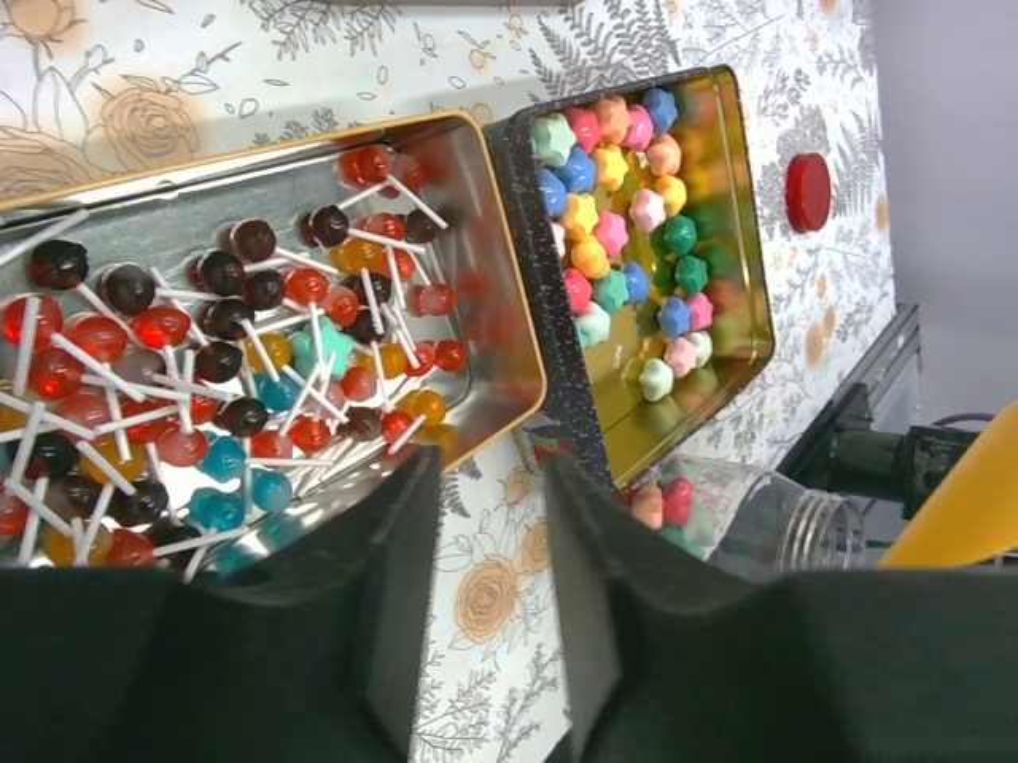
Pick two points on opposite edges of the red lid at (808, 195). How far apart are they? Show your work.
Real size ≈ 6.0 cm
Edge pixels: (808, 154), (808, 231)
Apparent size = 231 - 154 = 77 px
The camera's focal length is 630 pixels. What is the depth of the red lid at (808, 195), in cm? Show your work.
Depth = focal length · real size / apparent size = 630 · 6.0 / 77 = 49.1 cm
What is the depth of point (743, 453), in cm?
47.6
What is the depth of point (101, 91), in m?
0.185
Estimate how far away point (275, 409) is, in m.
0.216
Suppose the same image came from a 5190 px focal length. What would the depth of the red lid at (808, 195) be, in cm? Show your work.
Depth = focal length · real size / apparent size = 5190 · 6.0 / 77 = 404.4 cm
